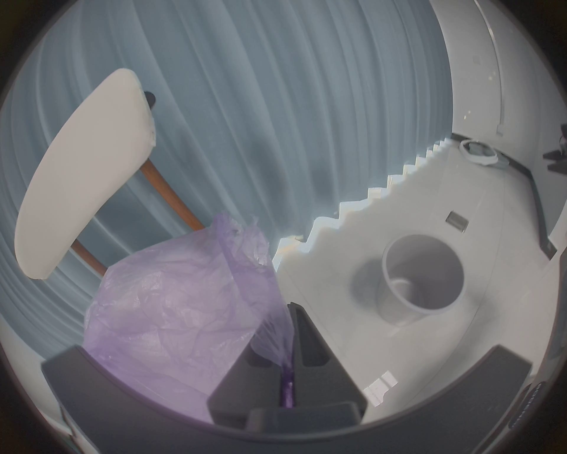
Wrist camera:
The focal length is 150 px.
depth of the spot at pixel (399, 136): 672 mm
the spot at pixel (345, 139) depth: 580 mm
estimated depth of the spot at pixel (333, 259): 650 mm
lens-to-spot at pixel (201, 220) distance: 490 mm
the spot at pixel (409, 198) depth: 749 mm
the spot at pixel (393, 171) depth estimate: 819 mm
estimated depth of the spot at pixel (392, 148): 727 mm
